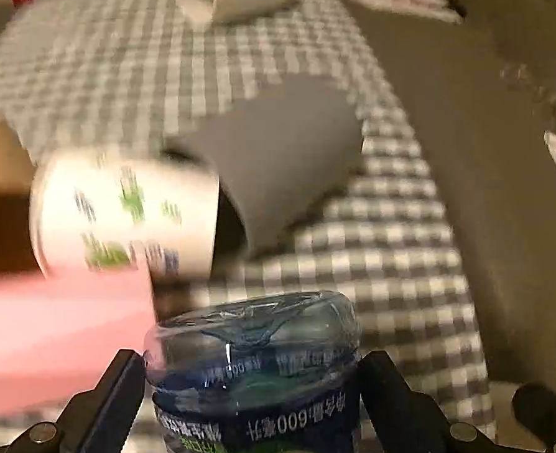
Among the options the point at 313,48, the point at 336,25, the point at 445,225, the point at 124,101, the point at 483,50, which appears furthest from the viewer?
the point at 483,50

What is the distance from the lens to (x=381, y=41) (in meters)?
0.75

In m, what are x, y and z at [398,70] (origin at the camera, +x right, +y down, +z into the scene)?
(0.247, -0.319, 0.706)

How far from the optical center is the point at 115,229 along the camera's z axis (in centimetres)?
15.2

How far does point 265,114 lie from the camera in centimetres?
18.2

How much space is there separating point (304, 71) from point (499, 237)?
0.42 m

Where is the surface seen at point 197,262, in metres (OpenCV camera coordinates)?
(-0.036, 0.016, 0.170)

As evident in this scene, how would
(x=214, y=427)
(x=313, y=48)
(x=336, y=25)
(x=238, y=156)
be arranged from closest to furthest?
(x=214, y=427), (x=238, y=156), (x=313, y=48), (x=336, y=25)

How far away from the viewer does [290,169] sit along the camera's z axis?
0.18m

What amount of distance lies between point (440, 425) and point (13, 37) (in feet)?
1.57

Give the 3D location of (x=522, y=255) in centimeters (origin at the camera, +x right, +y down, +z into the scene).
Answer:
(39.5, 3.7, 52.5)

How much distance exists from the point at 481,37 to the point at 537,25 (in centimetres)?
18.2

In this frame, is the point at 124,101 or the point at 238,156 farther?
the point at 124,101

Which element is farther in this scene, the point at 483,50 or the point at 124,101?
the point at 483,50

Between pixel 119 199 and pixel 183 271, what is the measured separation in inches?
1.76

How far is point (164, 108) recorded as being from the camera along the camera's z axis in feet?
0.88

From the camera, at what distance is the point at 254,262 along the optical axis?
0.702 feet

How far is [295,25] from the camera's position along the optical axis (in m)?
0.36

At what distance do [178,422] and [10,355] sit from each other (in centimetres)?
8.3

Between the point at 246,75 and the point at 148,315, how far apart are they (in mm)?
228

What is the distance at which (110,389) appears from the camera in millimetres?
83

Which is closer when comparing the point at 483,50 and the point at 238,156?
the point at 238,156

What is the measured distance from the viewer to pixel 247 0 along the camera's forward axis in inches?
12.62
